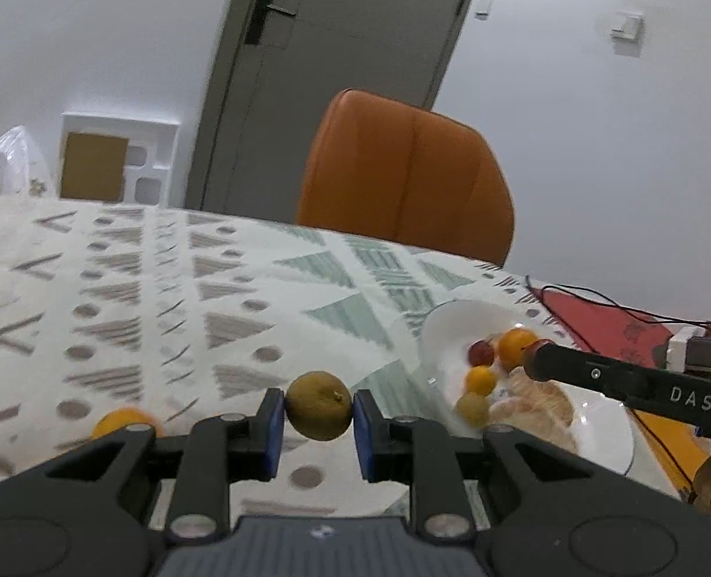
Please tell me the depth of the spot at pixel (27,17) as seen from the camera. Use millimetres.
969 mm
The spot at pixel (187,490): more than 40 mm from the lens or not?
yes
camera distance: the spot at pixel (528,146) less than the spot at pixel (387,404)?
no
